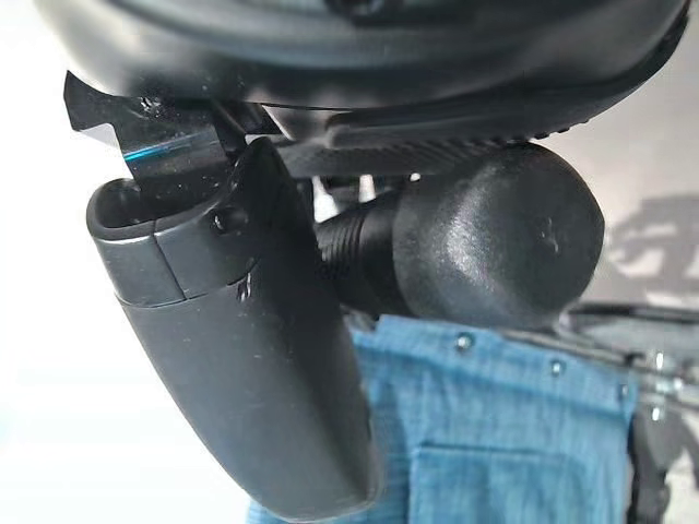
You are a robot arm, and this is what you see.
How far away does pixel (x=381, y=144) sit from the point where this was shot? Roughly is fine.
0.06 m.
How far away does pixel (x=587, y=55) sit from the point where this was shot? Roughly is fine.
0.05 m.
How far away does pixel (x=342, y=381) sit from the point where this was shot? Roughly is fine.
0.08 m.
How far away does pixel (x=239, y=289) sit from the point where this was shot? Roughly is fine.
0.06 m.
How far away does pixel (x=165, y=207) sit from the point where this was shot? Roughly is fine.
0.06 m.
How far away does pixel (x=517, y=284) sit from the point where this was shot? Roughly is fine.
0.07 m.
